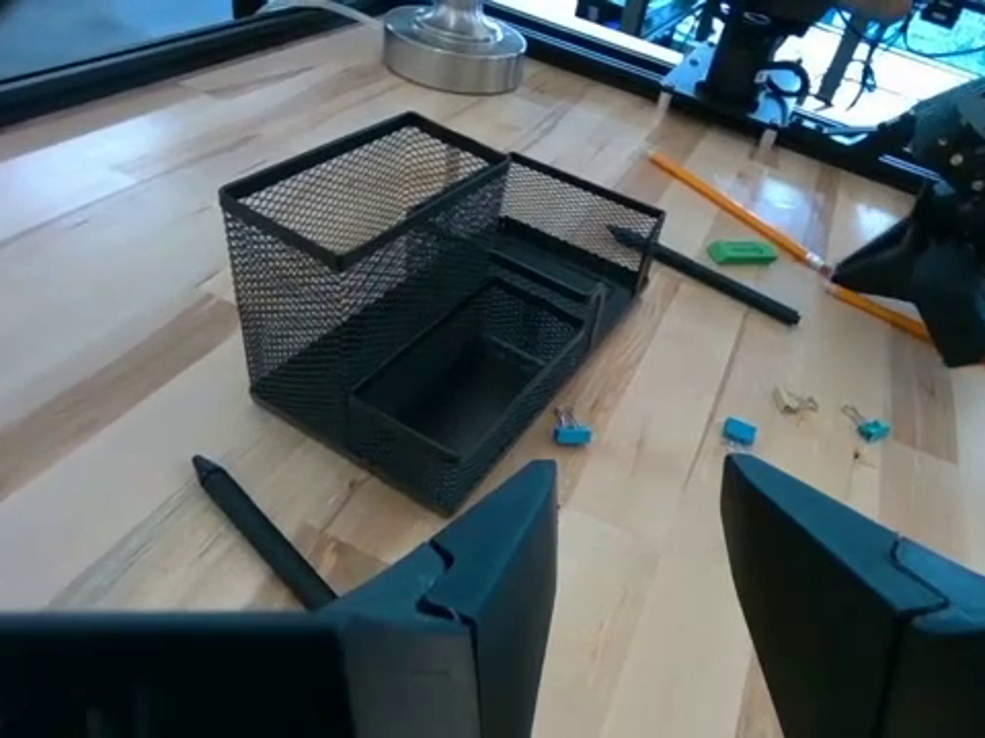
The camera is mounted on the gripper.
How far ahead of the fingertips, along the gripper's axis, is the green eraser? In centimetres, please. 35.9
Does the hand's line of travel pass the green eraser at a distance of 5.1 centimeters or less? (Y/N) N
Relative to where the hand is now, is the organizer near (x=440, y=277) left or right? left
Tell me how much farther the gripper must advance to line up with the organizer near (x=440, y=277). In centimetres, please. 18.0
